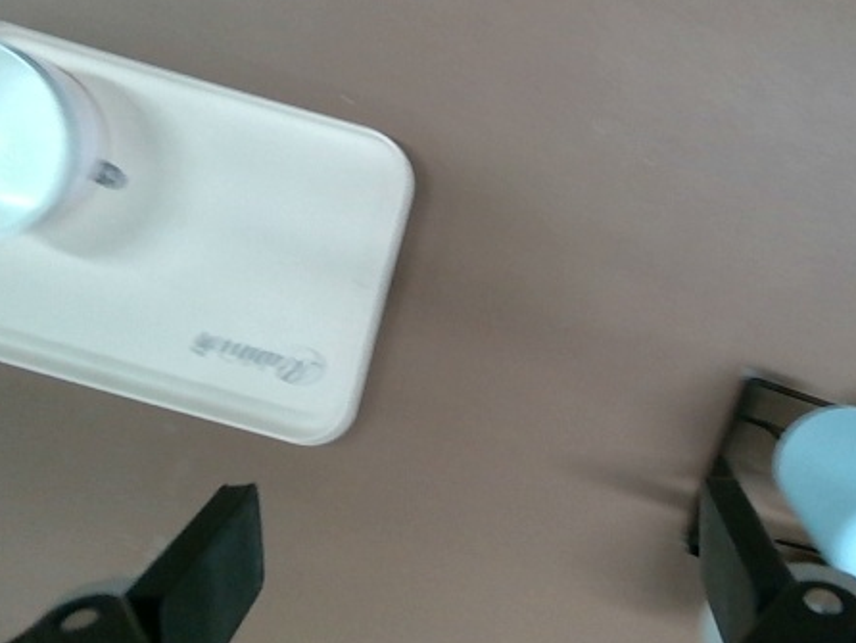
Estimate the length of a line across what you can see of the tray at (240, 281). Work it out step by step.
Real size ≈ 22.2 cm
Edge pixels: (116, 392), (201, 83)
Size in pixels = sqrt((201 - 116)^2 + (392 - 83)^2) = 320 px
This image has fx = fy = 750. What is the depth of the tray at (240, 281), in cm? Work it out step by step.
Distance = focal length * real size / size in pixels = 750 * 22.2 / 320 = 52.0 cm
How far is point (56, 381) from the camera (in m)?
0.510
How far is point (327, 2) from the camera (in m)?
0.476
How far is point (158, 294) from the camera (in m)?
0.500
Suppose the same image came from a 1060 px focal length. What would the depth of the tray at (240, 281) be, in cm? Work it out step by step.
Distance = focal length * real size / size in pixels = 1060 * 22.2 / 320 = 73.5 cm
